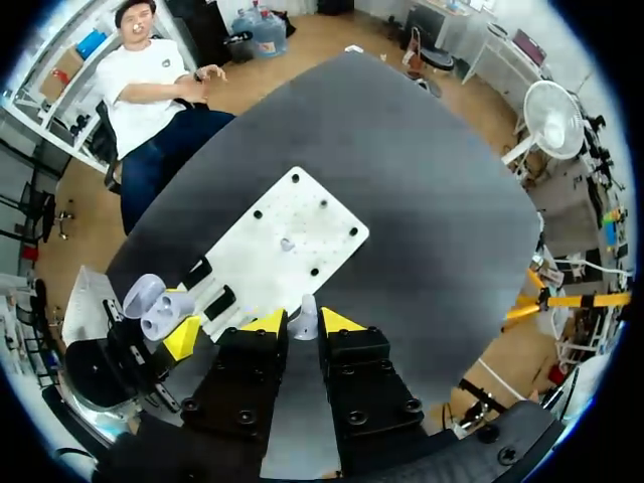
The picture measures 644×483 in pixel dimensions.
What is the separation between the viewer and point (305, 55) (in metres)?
1.341

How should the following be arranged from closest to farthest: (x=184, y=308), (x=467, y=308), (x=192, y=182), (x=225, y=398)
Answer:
(x=225, y=398)
(x=184, y=308)
(x=467, y=308)
(x=192, y=182)

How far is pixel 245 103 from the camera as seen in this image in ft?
4.161

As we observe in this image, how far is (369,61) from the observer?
390 millimetres

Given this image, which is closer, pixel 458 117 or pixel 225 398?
pixel 225 398

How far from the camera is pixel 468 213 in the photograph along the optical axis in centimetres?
31.0

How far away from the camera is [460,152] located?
1.092 feet

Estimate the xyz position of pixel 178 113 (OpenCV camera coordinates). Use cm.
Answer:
(-56.9, -52.6, 67.9)

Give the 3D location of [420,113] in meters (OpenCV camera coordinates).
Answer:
(0.232, -0.257, 0.353)

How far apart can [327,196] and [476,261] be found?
291 millimetres

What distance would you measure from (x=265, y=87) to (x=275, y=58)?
0.425 m

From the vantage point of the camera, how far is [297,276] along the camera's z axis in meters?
0.301

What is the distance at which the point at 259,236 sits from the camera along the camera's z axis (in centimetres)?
31.4

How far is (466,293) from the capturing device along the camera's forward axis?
0.936ft

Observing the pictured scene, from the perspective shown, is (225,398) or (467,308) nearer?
(225,398)

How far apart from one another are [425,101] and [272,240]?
0.447 metres

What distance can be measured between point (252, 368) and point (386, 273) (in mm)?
271
